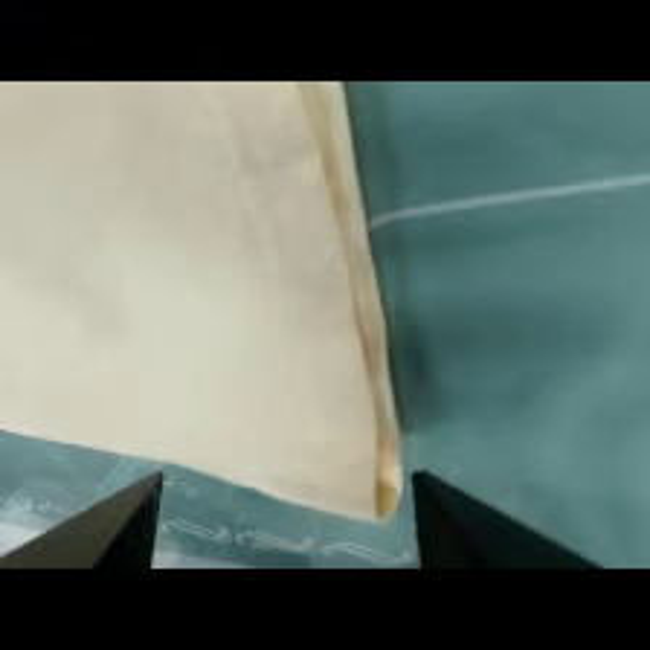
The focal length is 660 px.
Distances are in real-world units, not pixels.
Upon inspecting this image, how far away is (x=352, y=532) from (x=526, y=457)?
0.225 feet

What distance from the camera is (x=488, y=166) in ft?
0.430

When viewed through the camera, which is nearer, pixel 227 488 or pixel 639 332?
pixel 639 332

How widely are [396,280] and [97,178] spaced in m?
0.078

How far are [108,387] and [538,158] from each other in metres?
0.148

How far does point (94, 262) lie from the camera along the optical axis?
0.606 ft

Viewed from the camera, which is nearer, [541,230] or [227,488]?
[541,230]

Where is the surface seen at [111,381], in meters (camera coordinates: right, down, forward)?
(-0.055, 0.007, 0.215)

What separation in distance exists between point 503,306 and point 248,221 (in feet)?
0.202

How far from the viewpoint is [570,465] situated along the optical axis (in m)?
0.170

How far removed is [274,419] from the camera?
0.195 m

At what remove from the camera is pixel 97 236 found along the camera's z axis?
7.00 inches

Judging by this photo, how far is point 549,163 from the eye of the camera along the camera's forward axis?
0.126 m

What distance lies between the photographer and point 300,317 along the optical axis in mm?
168

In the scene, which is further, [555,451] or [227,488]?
[227,488]

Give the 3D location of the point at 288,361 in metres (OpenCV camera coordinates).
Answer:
(0.002, 0.000, 0.178)

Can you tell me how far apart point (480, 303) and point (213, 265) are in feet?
0.215

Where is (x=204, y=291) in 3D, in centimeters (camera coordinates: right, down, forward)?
(-2.0, -1.8, 17.5)

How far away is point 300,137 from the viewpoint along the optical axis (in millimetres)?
138

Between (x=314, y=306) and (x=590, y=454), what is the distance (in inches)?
3.08

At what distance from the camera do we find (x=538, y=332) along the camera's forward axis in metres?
0.150
